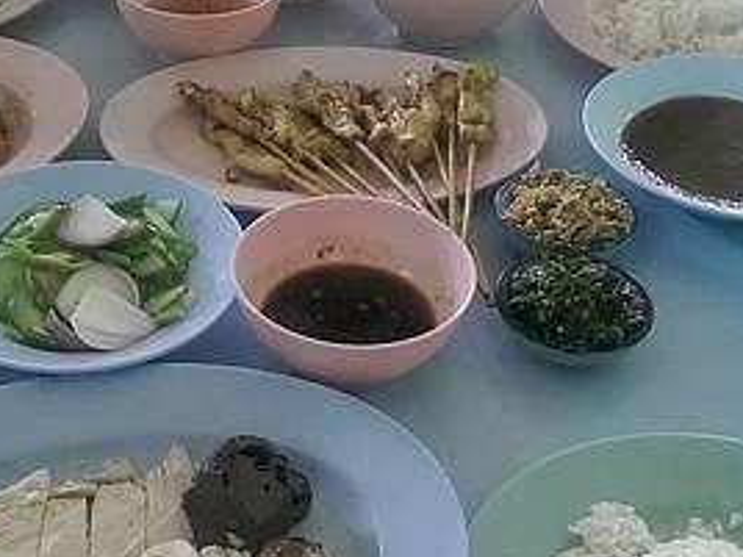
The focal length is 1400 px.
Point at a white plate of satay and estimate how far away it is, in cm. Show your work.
Pixel: (325, 126)
Opposite edges: (103, 120), (547, 126)
Apparent size = sqrt((547 - 103)^2 + (126 - 120)^2) = 444 px
Physical size ≈ 24.0 cm
Depth = focal length * physical size / apparent size = 1400 * 24.0 / 444 = 75.7 cm
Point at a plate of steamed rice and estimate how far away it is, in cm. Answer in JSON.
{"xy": [711, 6], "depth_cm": 82.1}
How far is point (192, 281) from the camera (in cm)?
66.4
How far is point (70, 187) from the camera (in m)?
0.71
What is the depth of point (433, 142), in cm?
74.0
